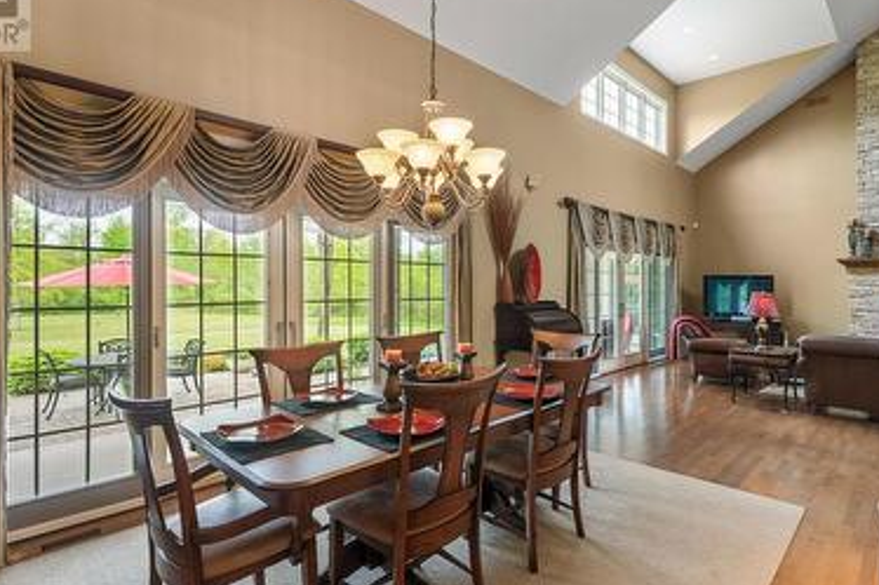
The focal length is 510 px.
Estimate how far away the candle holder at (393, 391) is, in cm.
245.3
